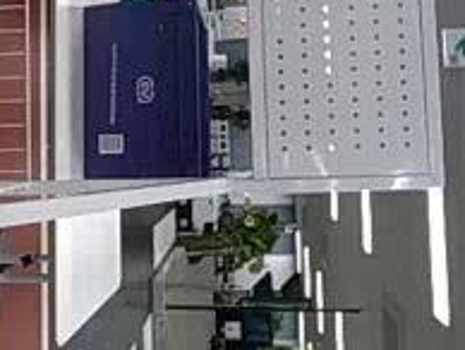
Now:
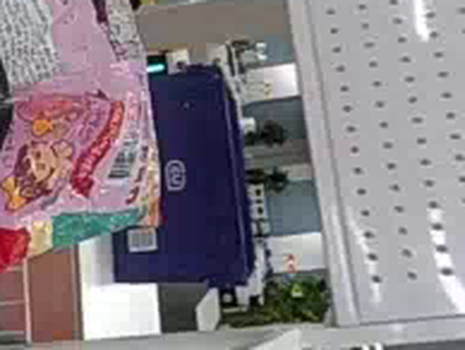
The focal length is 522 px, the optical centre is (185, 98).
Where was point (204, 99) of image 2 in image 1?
[177, 23]
